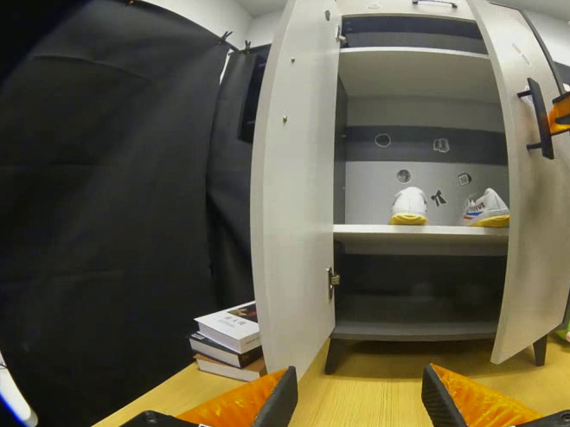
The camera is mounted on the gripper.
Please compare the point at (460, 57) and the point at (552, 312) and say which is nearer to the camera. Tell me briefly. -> The point at (552, 312), it seems.
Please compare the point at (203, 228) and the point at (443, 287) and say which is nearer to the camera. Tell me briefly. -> The point at (443, 287), it seems.
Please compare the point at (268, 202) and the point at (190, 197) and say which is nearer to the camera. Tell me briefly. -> The point at (268, 202), it seems.
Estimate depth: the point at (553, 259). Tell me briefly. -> 0.253 metres.
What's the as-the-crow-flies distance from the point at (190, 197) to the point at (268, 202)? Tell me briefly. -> About 0.684 metres apart.
